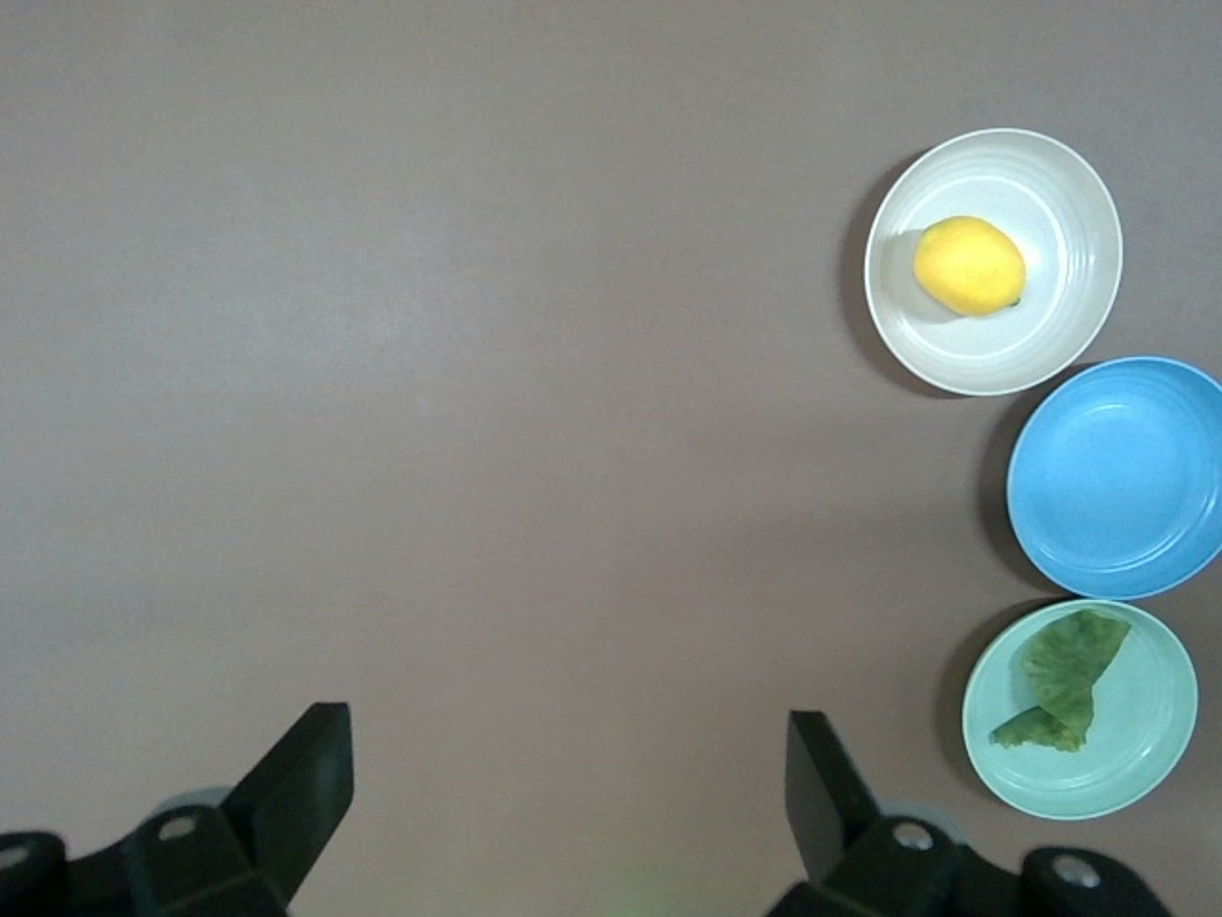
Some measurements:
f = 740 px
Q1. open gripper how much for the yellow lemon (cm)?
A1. 8.0cm

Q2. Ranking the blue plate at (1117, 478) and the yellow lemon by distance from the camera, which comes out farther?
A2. The blue plate

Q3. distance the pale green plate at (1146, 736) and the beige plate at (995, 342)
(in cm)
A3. 37.4cm

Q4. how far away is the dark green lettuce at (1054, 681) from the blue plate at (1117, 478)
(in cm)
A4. 17.8cm

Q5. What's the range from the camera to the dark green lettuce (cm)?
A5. 62.3cm

